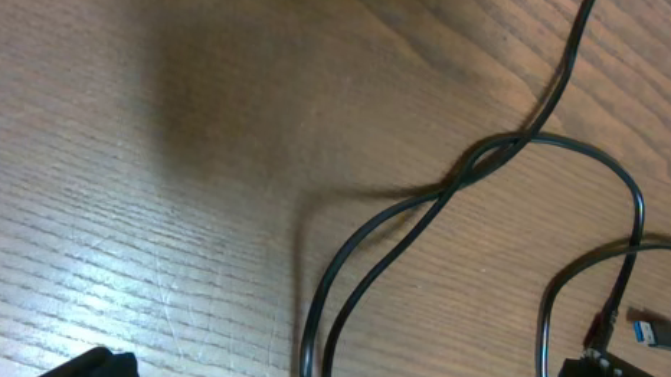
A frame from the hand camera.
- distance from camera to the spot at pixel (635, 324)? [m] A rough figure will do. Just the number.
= 0.27
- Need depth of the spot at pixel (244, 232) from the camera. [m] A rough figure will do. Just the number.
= 0.21
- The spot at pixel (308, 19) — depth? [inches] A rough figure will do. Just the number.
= 8
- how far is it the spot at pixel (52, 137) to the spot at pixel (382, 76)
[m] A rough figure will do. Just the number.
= 0.14
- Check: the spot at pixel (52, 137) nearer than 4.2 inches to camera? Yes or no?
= No.
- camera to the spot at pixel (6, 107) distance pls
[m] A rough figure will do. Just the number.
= 0.18
